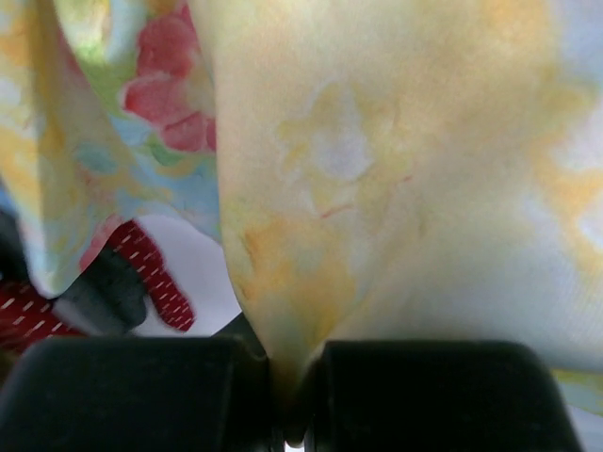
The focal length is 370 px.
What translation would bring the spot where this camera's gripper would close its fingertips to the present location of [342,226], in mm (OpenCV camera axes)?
(9, -20, -80)

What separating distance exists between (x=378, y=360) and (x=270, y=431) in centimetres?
4.2

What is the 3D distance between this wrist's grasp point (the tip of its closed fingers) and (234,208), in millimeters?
82

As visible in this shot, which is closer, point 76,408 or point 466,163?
point 76,408

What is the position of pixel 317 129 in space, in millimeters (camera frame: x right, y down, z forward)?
(3, -19, 68)

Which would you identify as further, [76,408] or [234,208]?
[234,208]

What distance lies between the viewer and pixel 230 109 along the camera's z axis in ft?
0.233

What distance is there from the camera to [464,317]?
2.60 inches

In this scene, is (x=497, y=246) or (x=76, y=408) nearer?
(x=76, y=408)

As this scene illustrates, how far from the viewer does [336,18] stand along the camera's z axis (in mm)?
66

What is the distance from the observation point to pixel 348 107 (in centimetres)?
6.8

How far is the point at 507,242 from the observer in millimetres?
64

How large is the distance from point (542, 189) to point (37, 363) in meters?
0.075

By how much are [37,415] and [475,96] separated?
0.074m

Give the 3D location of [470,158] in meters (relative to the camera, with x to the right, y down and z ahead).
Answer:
(0.030, -0.013, 0.065)

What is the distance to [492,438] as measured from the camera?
0.030 m

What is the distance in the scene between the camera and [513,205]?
64 millimetres

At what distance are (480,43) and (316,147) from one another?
34 mm

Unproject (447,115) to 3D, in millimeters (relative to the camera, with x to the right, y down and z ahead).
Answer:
(26, -20, 65)

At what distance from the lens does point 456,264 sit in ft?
0.215

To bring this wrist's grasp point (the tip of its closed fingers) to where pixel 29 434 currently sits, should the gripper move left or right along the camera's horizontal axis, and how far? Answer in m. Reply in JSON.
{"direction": "left", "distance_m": 0.020}

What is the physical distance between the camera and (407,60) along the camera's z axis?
65 mm

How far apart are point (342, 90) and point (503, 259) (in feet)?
0.137

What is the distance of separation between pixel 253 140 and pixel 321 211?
1.9 centimetres
